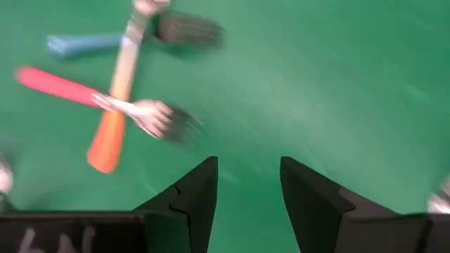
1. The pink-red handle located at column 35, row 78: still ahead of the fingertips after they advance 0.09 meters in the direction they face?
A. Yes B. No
A.
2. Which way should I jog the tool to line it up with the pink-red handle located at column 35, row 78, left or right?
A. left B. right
A.
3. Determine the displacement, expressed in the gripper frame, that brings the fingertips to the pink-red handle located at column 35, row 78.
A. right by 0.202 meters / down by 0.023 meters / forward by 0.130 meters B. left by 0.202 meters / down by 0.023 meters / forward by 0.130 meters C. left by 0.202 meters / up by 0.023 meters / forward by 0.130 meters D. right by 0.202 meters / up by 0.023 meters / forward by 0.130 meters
C.
